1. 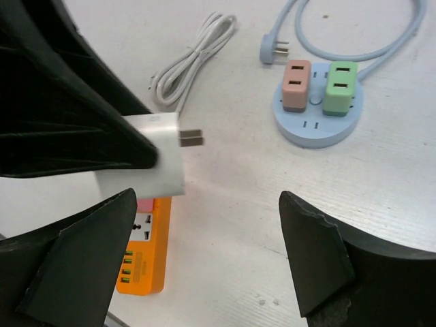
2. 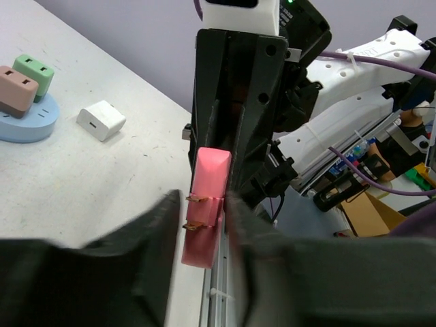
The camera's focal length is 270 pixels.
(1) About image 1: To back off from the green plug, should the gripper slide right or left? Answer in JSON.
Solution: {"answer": "left"}
